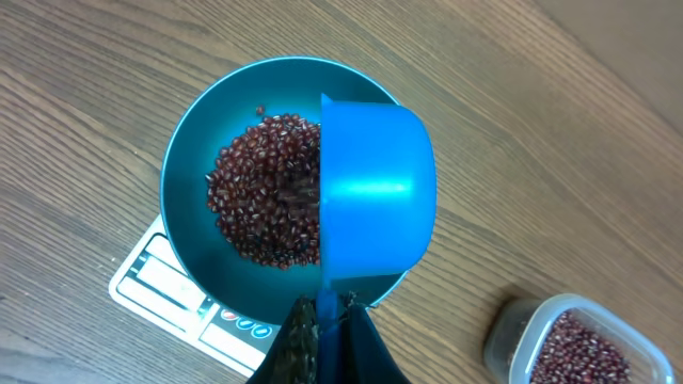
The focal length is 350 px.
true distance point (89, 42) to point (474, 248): 0.39 meters.
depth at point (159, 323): 0.27 meters.
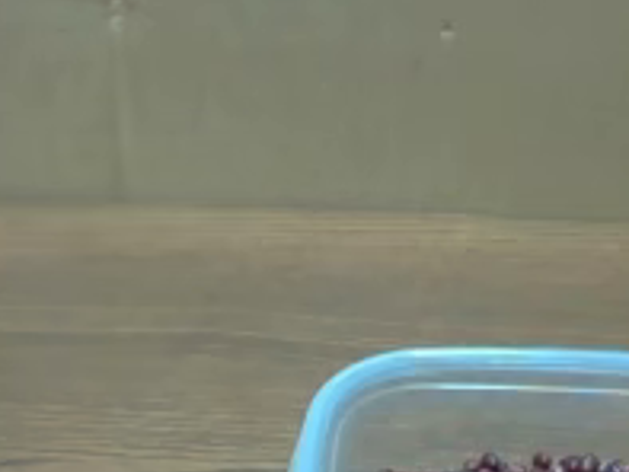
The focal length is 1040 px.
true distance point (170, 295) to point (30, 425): 0.12 meters.
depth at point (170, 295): 0.54 meters.
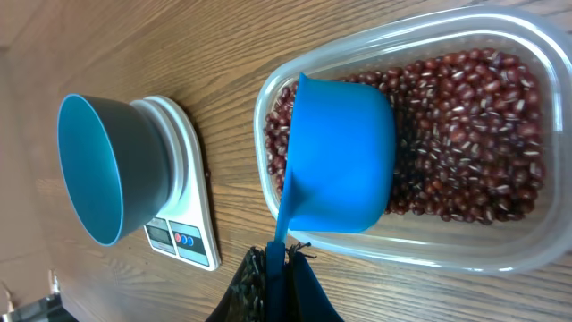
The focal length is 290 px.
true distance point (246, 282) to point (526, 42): 0.14 meters.
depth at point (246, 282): 0.07 meters.
